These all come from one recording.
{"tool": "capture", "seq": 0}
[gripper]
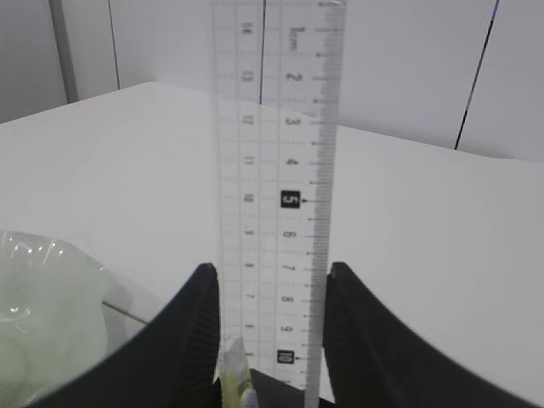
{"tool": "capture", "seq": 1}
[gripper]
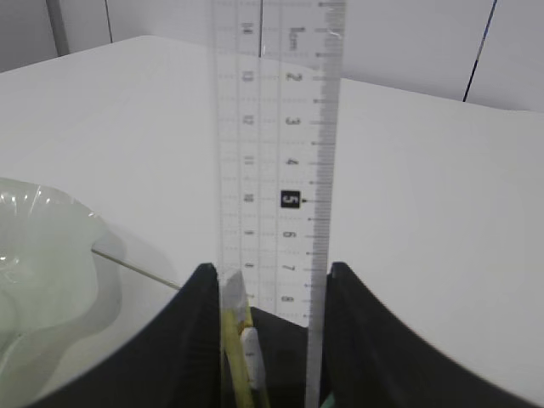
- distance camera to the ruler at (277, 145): 103 mm
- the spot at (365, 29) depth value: 734 mm
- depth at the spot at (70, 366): 263 mm
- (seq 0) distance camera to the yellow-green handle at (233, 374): 138 mm
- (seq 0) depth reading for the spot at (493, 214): 536 mm
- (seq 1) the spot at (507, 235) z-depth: 395 mm
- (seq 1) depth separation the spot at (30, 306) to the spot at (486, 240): 93 mm
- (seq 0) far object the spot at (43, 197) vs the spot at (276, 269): The spot at (43, 197)
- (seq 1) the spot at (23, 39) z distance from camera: 1003 mm
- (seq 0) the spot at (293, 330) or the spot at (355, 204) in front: The spot at (293, 330)
